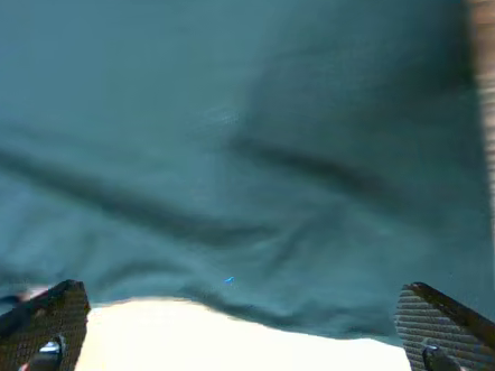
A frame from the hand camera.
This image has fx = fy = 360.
From the fingertips, the distance to the garment near (186, 133) comes to 99 millimeters.
